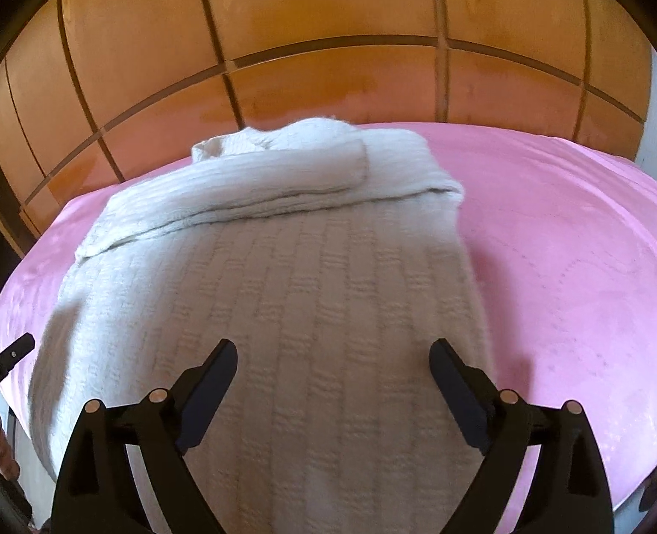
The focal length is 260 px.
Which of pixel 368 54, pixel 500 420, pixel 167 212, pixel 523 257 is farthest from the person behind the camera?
pixel 368 54

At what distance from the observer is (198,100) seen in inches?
14.49

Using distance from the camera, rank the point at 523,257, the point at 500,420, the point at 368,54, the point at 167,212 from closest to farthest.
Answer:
the point at 500,420, the point at 523,257, the point at 167,212, the point at 368,54

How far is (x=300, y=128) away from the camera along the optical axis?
0.300 meters

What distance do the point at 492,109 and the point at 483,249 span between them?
0.374 metres

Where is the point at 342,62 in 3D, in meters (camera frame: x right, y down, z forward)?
(0.023, -0.328, 0.326)

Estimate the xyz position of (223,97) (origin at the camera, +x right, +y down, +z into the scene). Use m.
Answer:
(-0.186, -0.303, 0.369)

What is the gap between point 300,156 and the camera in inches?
9.18

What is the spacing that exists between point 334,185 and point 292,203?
3.7 cm

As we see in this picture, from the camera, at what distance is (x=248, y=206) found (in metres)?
0.213

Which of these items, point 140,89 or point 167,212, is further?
point 140,89

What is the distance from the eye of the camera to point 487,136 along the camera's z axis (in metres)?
0.339

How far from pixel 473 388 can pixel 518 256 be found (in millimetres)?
166

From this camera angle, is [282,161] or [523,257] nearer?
[523,257]

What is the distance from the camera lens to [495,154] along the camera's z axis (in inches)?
11.77

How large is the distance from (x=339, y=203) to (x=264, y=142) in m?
0.190

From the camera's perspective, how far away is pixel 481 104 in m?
0.354

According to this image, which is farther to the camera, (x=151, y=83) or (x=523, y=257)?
(x=151, y=83)

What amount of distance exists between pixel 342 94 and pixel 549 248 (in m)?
0.381

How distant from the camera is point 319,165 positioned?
8.66 inches

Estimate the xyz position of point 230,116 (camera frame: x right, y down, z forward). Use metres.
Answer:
(-0.180, -0.277, 0.402)

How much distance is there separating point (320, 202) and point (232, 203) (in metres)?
0.077

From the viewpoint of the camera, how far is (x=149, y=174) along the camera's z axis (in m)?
0.448
